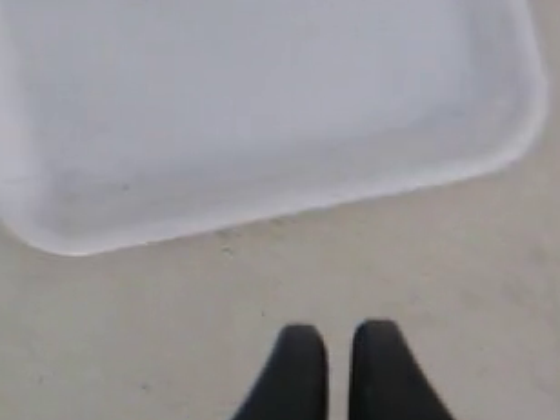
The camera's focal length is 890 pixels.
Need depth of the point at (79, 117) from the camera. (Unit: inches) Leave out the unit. 13
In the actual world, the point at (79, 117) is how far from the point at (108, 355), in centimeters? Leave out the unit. 8
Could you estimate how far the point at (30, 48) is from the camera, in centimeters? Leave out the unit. 32
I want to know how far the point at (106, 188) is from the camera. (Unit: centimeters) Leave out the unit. 32
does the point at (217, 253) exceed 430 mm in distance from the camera no
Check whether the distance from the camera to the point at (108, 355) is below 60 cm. yes
